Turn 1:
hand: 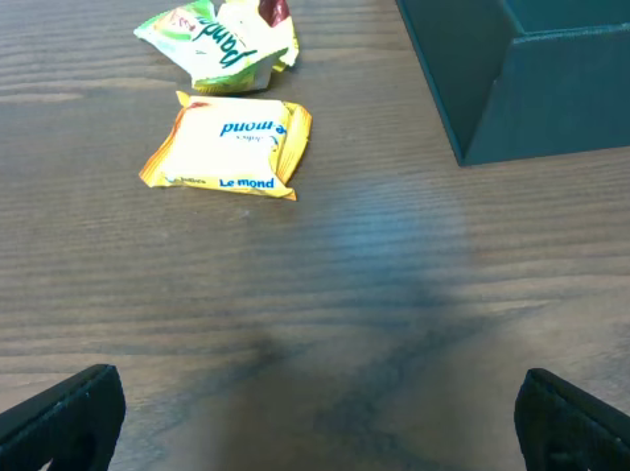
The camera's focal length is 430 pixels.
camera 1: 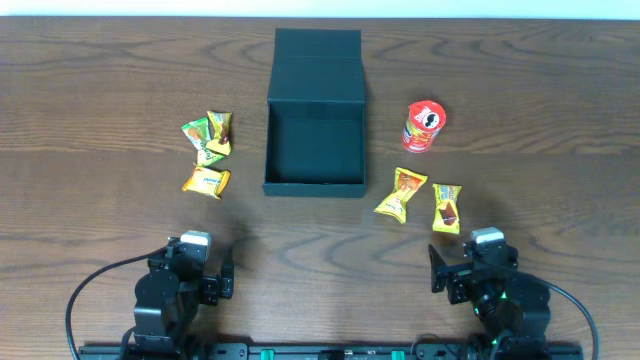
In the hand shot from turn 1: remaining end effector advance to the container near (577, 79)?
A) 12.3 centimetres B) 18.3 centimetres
A) 12.3 centimetres
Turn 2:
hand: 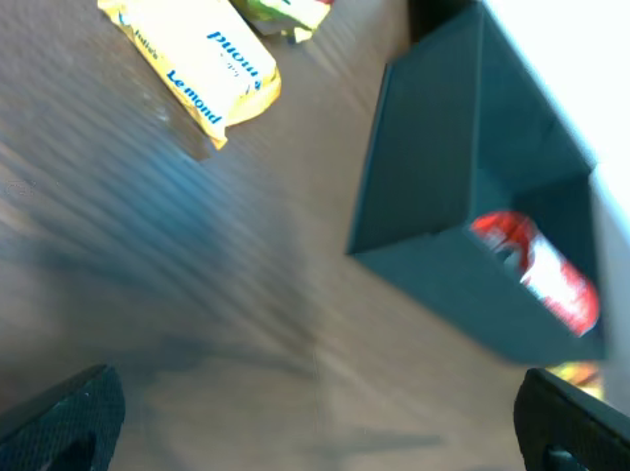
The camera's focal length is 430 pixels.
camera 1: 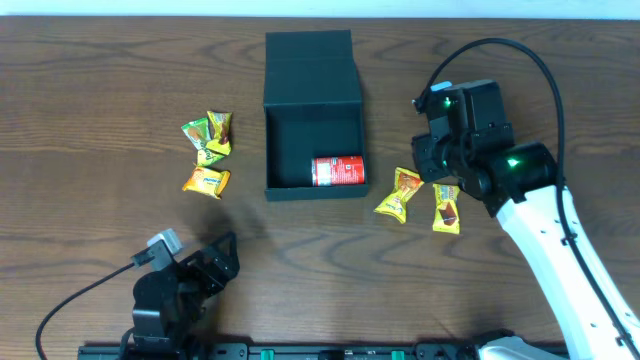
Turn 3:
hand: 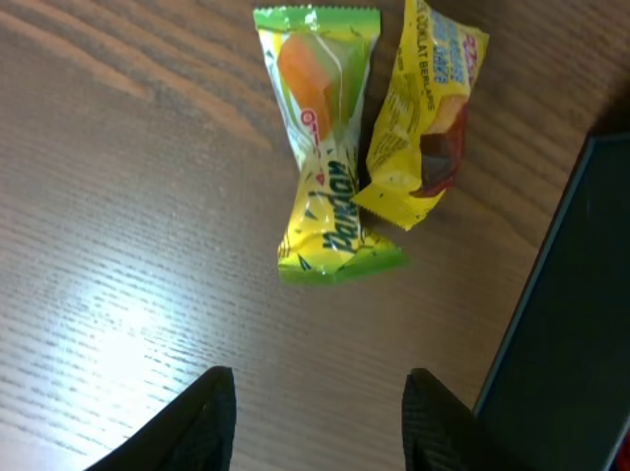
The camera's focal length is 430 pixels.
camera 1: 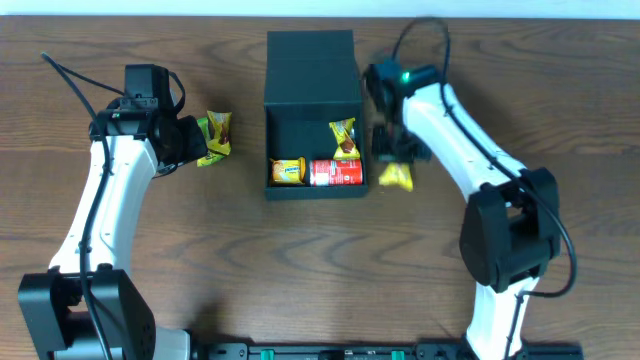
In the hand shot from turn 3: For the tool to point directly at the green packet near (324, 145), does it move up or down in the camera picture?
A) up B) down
A) up
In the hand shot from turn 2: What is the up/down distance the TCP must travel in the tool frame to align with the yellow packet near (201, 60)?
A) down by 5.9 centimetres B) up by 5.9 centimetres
B) up by 5.9 centimetres
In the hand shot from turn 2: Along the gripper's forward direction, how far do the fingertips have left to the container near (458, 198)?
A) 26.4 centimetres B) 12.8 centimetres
B) 12.8 centimetres
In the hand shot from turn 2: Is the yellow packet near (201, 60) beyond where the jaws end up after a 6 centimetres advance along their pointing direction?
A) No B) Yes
B) Yes
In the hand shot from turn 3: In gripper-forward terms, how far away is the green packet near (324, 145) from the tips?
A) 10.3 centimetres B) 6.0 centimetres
A) 10.3 centimetres
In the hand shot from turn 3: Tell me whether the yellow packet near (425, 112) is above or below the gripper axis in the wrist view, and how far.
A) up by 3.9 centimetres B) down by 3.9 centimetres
A) up by 3.9 centimetres
